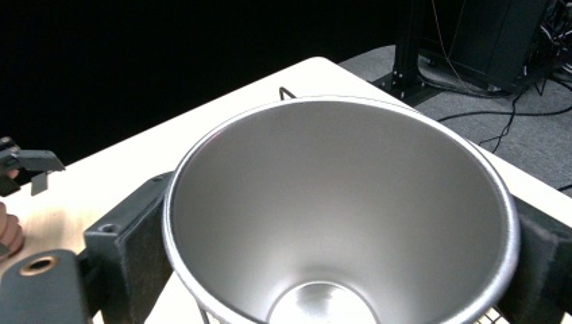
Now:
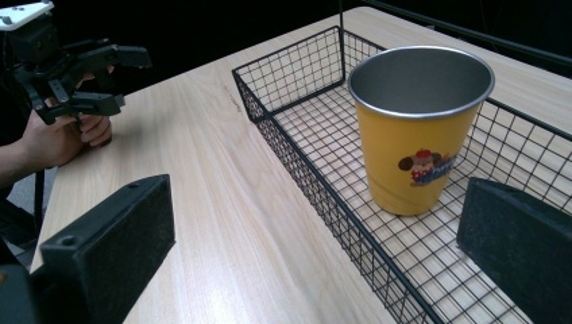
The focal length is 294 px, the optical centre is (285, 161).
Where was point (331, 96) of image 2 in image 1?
hidden
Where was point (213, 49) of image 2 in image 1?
[166, 85]
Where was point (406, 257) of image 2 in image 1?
out of view
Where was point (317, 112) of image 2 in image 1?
hidden
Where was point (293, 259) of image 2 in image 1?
out of view
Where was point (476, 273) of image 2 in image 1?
out of view
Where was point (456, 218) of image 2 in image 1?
out of view
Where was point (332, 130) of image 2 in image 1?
hidden
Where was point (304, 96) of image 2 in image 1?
hidden
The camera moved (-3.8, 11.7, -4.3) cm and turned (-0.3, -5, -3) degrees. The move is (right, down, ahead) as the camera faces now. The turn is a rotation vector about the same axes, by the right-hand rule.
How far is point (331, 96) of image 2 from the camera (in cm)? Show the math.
Match in image 1: hidden, so can't triangulate
Estimated depth ≈ 39.2 cm
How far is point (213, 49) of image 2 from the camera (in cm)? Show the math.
Match in image 1: (166, 85)
Lens distortion: small
Without the rotation = (166, 85) rotated by (0.3, 5, 3) degrees = (199, 80)
Disparity in y = 80 - 49 = 31 px
Pixels from centre = 80 - 161 = -81 px
Depth = (focal length · move down - pixels from centre · move ahead) / disparity = (294 · 11.7 - (-81) · (-4.3)) / 31 = (3439.8 - 348.3) / 31 = 3091.5 / 31 = 99.7 cm
